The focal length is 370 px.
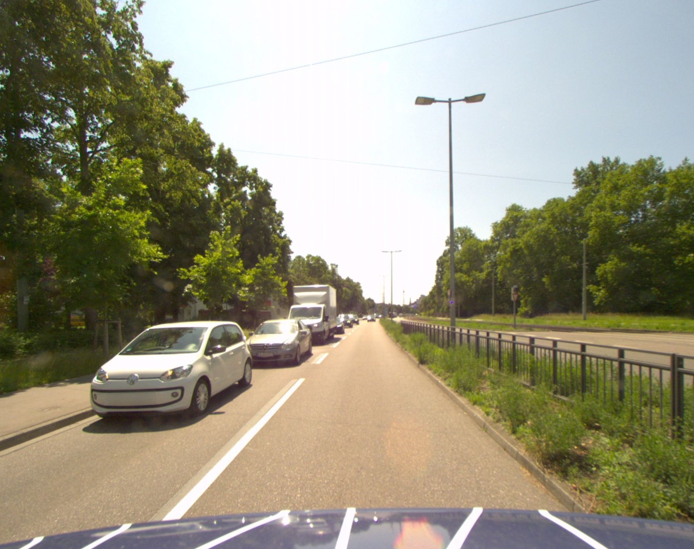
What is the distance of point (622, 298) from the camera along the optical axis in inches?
2057

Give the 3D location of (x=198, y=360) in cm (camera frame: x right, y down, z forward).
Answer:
(-243, 142, 601)

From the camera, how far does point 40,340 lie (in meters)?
13.3

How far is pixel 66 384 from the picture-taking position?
8.54m

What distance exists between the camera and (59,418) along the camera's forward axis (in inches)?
229

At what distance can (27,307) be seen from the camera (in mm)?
15267

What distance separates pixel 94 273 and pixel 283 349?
560 cm

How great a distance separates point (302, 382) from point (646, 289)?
199ft

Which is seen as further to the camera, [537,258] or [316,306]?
[537,258]

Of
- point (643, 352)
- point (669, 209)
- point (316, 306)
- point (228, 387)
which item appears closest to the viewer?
point (228, 387)

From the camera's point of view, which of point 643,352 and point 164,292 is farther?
point 164,292

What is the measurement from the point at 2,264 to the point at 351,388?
1214cm

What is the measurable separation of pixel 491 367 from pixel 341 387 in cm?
346

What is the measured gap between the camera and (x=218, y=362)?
6.59 m

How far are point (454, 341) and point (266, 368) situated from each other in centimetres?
587

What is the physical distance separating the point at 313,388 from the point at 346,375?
1936 mm

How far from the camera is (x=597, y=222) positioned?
185 feet

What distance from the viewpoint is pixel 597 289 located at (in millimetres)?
54738

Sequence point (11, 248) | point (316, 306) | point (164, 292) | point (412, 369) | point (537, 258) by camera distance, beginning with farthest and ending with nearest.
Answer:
point (537, 258) → point (164, 292) → point (316, 306) → point (11, 248) → point (412, 369)

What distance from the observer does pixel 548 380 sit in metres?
5.71

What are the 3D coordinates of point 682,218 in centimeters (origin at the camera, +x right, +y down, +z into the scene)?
(4488, -731, 5088)

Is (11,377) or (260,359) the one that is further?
(260,359)

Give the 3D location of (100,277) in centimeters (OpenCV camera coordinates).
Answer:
(-677, 14, 1043)
